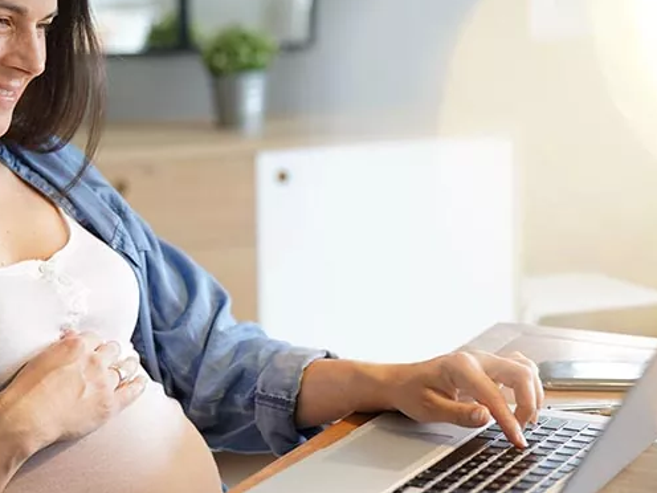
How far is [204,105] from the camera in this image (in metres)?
3.63

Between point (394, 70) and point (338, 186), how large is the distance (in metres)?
0.65

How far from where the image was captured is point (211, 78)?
3.36 m

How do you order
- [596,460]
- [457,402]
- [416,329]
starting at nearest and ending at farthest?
[596,460] → [457,402] → [416,329]

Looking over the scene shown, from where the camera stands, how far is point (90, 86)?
5.48 feet

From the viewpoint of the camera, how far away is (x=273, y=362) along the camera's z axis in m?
1.61

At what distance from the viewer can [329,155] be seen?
3217 mm

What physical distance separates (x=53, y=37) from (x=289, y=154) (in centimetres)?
156

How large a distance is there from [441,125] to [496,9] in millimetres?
334

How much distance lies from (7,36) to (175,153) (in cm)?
161

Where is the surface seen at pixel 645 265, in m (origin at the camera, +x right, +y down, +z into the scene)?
(0.76, 0.05, 3.40)

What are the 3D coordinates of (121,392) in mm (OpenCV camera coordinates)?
(-212, 150, 1436)

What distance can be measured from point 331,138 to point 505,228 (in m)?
0.50

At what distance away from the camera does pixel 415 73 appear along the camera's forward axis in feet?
12.4

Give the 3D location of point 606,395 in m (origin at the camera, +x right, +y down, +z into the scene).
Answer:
(0.28, 0.15, 1.45)

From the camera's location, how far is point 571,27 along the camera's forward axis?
11.8ft

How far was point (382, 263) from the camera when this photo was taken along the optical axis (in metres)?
3.35

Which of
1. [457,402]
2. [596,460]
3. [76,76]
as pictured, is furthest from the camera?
[76,76]

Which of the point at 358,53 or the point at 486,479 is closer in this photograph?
the point at 486,479

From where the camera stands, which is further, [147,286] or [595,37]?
[595,37]

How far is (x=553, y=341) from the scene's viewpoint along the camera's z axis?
65.4 inches

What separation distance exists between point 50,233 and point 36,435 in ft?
1.05

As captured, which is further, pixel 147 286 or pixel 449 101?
pixel 449 101
